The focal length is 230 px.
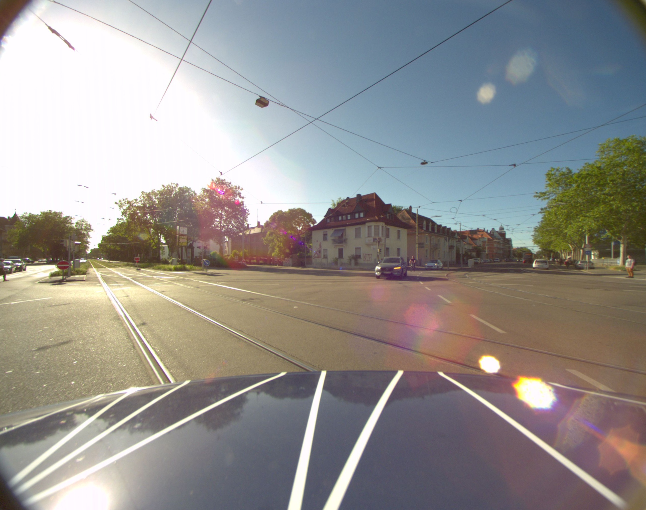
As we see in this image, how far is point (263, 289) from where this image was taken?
38.4 ft

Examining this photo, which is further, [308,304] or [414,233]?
[414,233]

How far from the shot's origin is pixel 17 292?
1138 cm

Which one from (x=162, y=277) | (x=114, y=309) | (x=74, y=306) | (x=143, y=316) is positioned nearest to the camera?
(x=143, y=316)

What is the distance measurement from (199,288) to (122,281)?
882 centimetres

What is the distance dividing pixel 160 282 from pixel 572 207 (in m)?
54.5

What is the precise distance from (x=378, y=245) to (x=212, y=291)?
85.3 feet

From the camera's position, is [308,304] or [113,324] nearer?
[113,324]

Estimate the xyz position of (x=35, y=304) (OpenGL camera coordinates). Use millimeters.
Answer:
(-10557, -1710, -8303)

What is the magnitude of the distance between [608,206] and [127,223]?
98.6 meters

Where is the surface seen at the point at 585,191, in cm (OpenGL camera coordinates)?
(3384, 859, -2944)

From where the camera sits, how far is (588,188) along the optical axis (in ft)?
94.2

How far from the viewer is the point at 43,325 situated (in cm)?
571

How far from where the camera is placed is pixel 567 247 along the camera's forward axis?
58.5 meters

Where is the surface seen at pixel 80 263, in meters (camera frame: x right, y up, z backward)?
(-27.75, -0.66, -25.79)

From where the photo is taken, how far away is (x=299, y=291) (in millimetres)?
11081

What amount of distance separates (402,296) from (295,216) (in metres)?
40.7

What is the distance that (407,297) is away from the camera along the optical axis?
30.1ft

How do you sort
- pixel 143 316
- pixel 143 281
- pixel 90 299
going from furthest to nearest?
pixel 143 281, pixel 90 299, pixel 143 316

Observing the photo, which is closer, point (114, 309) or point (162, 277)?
point (114, 309)

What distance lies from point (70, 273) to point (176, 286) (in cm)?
1373

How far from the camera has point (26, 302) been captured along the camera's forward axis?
8.60 m

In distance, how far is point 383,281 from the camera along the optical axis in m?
16.7
